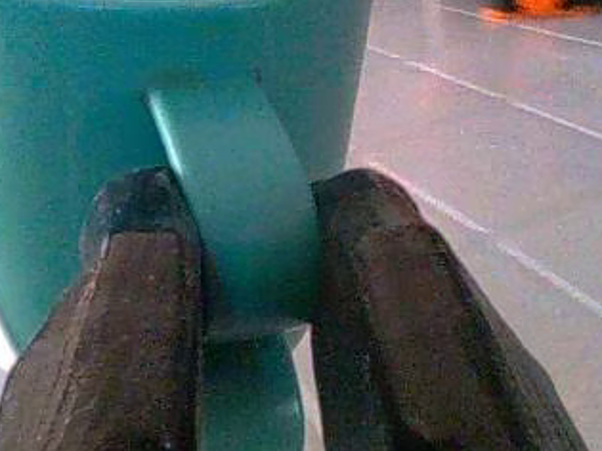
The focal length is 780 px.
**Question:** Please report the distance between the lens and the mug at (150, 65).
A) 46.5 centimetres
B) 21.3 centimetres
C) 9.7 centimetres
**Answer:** C) 9.7 centimetres

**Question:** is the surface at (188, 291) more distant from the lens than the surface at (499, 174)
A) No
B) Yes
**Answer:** A) No

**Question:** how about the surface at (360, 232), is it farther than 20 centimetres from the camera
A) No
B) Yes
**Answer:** A) No

